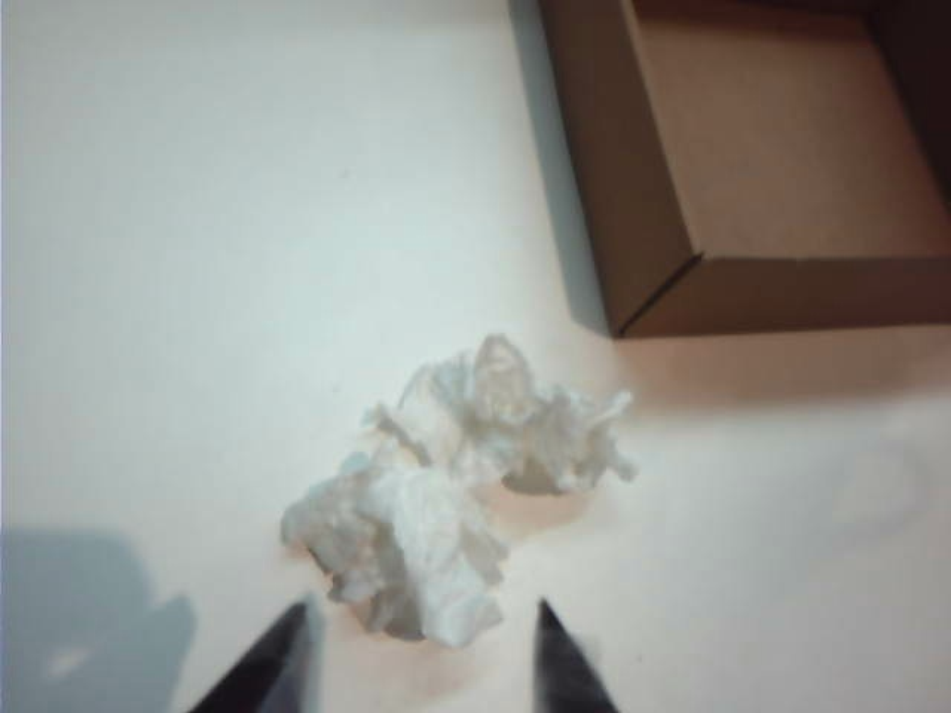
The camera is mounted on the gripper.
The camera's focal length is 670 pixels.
In the pointing direction, the distance still to close between the jaws and the box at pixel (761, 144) is 26.6 cm.
Before approaching the box, the arm must first move 13.6 cm right and 1.2 cm up.
